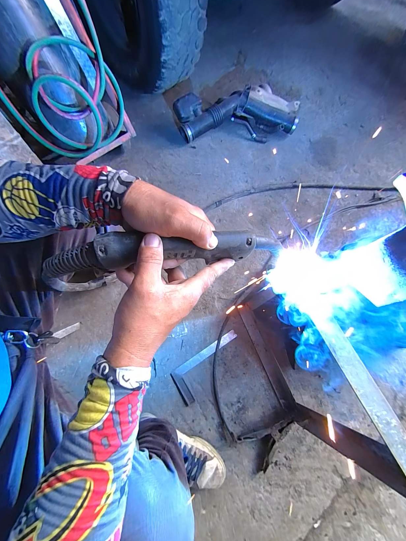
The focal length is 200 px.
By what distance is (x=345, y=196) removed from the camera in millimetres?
940

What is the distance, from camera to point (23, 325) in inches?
13.22

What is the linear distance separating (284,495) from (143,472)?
0.61m

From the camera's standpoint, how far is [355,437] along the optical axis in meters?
0.39

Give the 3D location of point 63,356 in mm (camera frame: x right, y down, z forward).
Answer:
(-465, 286, 667)

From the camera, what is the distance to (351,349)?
321 millimetres

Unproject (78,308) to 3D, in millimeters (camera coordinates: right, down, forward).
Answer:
(-448, 136, 720)

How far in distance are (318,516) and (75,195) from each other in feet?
3.12

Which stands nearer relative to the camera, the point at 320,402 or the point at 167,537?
the point at 167,537

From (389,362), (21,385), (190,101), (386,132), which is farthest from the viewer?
(386,132)

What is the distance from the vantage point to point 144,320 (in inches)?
7.21

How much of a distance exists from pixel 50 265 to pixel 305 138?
1262mm

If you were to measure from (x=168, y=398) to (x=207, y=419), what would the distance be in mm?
135

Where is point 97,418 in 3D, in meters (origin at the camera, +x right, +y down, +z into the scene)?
(-0.086, 0.119, 0.161)

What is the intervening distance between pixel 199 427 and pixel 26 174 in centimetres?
72.4

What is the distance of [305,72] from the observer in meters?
1.25

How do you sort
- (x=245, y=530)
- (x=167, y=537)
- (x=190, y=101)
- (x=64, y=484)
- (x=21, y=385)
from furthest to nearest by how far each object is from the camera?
(x=190, y=101), (x=245, y=530), (x=21, y=385), (x=167, y=537), (x=64, y=484)

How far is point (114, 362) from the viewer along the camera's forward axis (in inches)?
6.89

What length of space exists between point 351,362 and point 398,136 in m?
1.37

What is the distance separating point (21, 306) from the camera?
0.32 metres

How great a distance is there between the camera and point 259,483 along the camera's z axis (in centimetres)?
57.7

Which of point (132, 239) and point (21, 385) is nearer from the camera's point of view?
point (132, 239)

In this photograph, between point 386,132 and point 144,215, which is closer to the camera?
point 144,215
